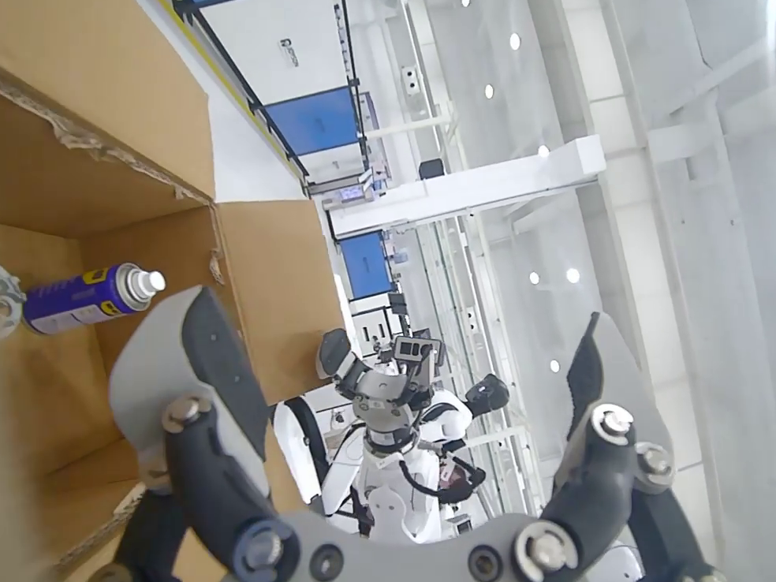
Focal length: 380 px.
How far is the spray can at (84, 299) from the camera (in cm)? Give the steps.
True span ≈ 12.1 cm
Edge pixels: (22, 316), (164, 278)
Span in pixels = √((164 - 22)² + (316 - 278)²) = 147 px
Distance from the camera = focal length × true span / span in pixels = 380 × 12.1 / 147 = 31.3 cm
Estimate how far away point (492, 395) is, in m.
2.10
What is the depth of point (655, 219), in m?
4.61
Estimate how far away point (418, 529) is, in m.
0.45
